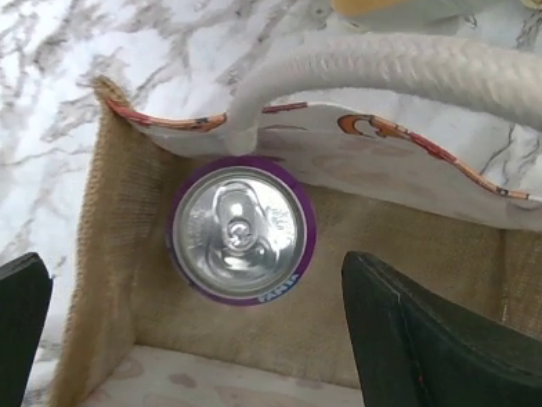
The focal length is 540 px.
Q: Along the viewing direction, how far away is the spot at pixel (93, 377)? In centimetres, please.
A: 21 cm
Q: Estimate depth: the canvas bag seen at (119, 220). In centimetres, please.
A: 21 cm
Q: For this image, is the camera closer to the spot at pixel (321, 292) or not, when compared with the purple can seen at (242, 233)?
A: no
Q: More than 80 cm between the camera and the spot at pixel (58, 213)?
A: no
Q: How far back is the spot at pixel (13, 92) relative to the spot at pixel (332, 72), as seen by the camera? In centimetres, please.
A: 23 cm
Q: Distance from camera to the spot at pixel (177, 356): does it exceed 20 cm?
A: yes
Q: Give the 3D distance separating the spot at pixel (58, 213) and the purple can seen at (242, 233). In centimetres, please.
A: 17 cm
